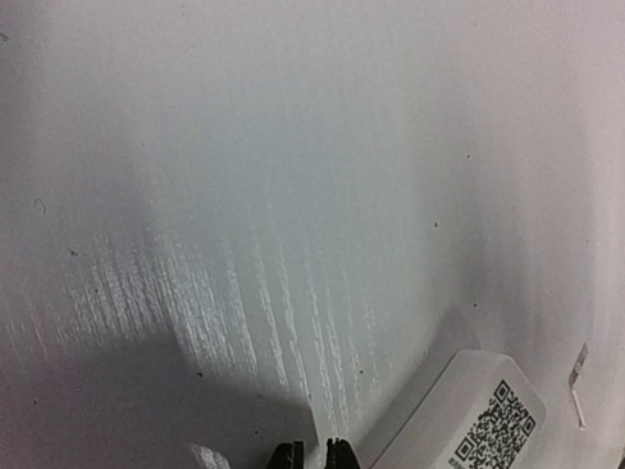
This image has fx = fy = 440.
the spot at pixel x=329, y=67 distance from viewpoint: 0.092 m
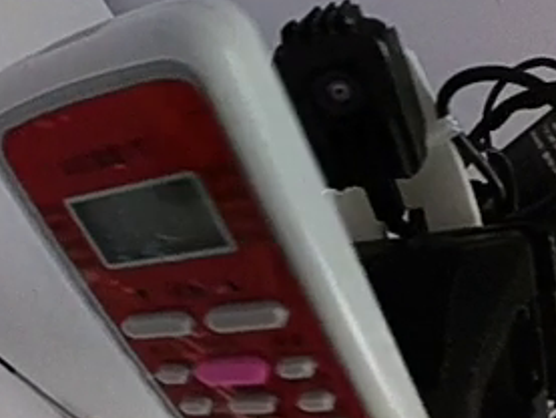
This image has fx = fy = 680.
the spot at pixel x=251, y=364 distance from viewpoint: 0.126 m
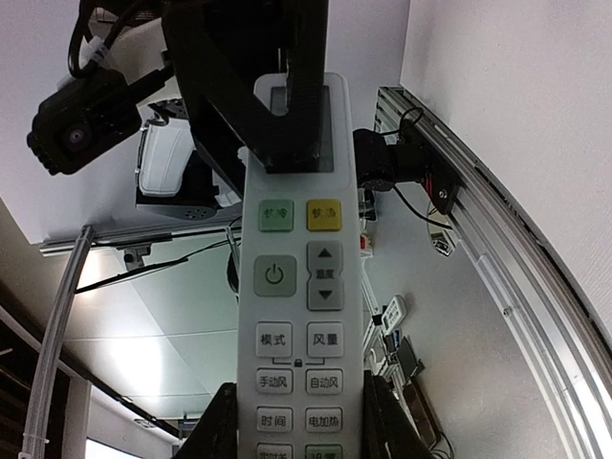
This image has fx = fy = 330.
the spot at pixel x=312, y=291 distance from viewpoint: 0.088 m
